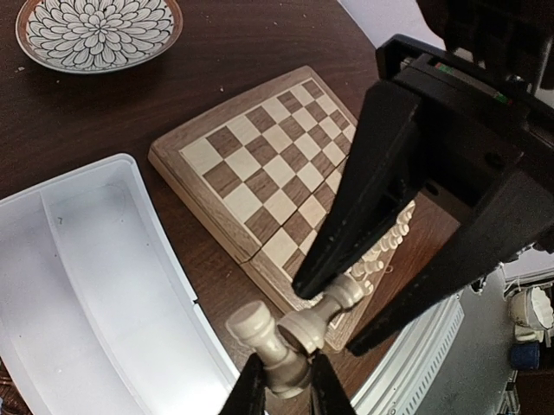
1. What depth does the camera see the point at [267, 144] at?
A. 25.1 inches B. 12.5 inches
B
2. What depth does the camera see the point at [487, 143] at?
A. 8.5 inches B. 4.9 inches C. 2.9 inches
C
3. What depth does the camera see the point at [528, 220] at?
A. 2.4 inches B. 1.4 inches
A
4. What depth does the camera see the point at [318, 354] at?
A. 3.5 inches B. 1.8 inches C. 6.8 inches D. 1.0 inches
A
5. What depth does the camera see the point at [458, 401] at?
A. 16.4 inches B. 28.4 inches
A
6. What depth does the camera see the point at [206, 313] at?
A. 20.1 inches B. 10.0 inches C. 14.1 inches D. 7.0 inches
B
